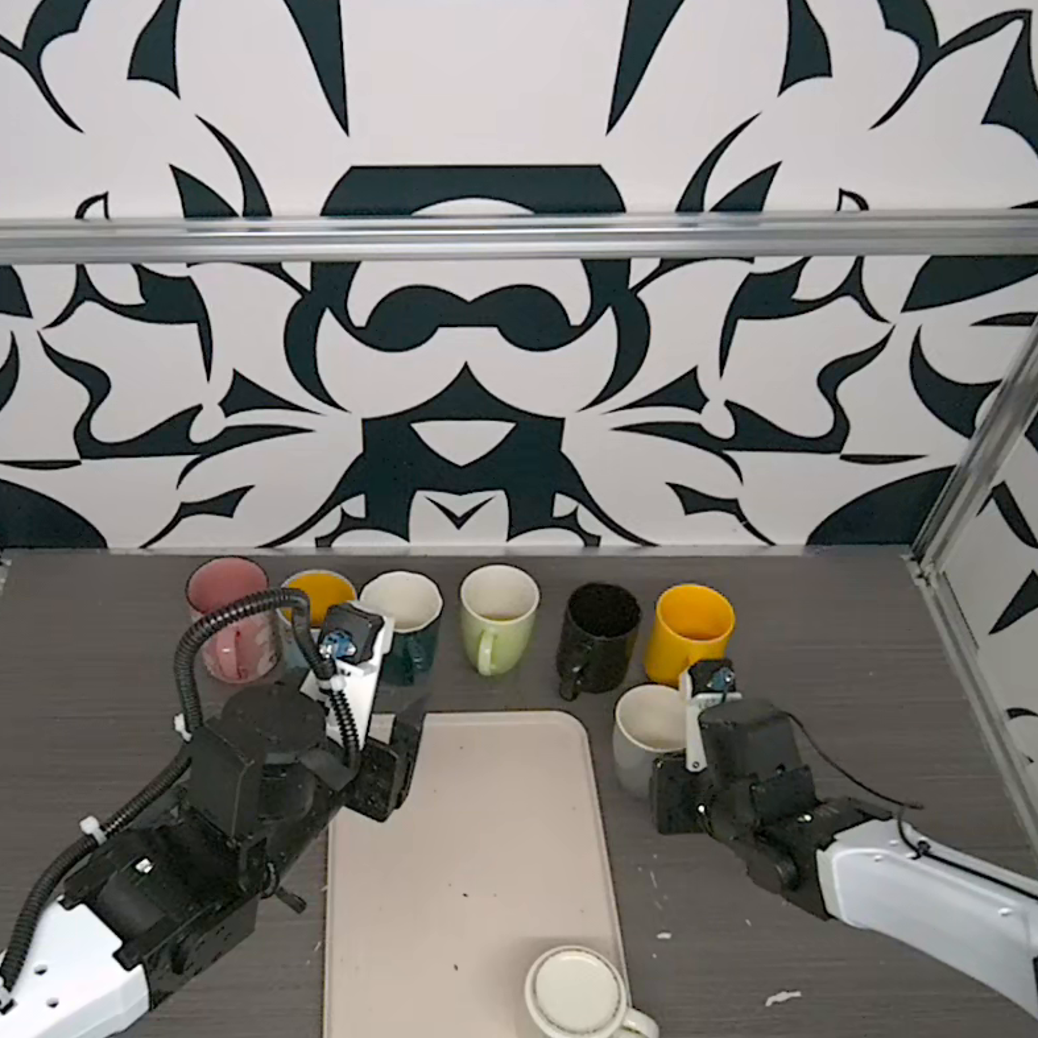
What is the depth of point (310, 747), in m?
0.531
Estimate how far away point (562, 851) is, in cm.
97.2
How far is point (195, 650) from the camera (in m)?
0.485
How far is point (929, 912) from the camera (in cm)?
57.2
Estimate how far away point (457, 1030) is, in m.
0.869
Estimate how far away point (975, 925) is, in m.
0.538
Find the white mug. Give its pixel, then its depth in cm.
(579, 1009), 80.0 cm
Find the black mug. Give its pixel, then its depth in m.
(598, 631), 1.041 m
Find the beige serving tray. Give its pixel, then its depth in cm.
(437, 918), 93.2 cm
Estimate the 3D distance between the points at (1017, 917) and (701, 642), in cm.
53.8
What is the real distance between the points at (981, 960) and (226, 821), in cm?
41.3
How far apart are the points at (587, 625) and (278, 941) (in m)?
0.439
